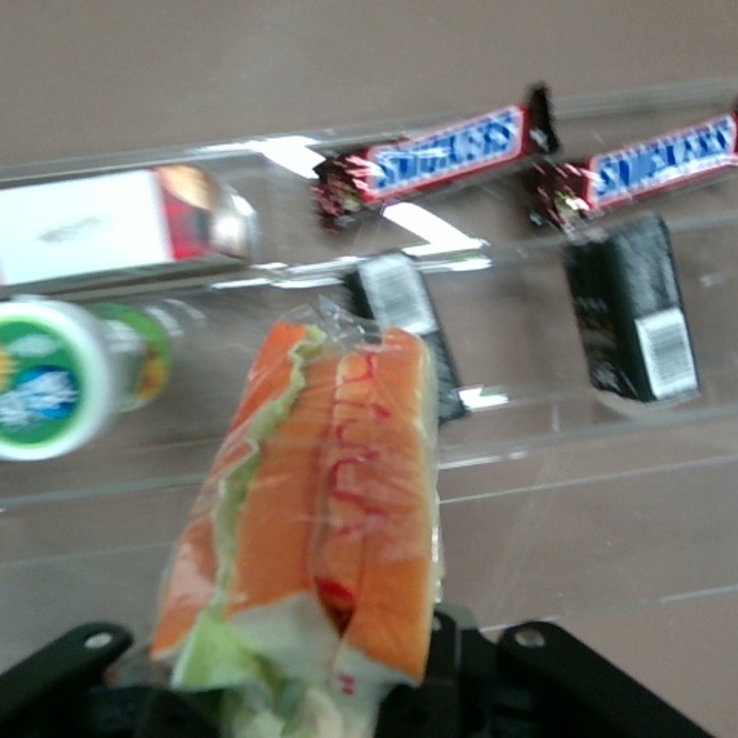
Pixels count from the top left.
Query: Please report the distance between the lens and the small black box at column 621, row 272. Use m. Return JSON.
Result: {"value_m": 0.236}
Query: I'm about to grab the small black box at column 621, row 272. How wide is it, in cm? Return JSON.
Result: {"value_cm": 4.6}
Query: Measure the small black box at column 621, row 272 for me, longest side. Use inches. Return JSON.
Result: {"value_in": 2.8}
